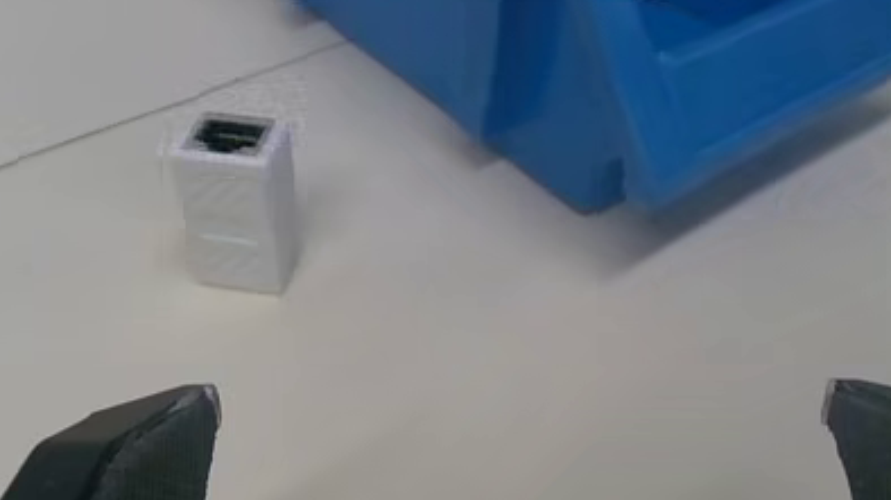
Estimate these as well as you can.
Can you estimate how wide the coupler at (234, 202) actually is, in cm?
2.3 centimeters
How long is the coupler at (234, 202)?
(1) 1.7 centimeters
(2) 3.8 centimeters
(3) 0.8 centimeters
2
camera to the coupler at (234, 202) distance pls
(1) 6.4 centimeters
(2) 10.7 centimeters
(3) 3.9 centimeters
(4) 17.7 centimeters
4
